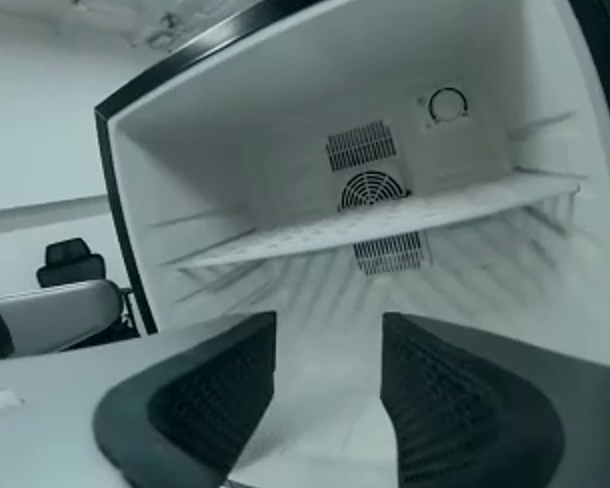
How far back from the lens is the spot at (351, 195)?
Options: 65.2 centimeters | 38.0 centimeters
38.0 centimeters
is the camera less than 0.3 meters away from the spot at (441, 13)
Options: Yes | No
Yes
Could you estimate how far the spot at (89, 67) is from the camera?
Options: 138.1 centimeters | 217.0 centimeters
217.0 centimeters
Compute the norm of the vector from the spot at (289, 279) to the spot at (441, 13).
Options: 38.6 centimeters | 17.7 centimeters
38.6 centimeters
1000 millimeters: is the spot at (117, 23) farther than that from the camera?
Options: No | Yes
Yes
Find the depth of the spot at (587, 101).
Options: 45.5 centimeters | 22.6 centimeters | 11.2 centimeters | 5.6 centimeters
11.2 centimeters
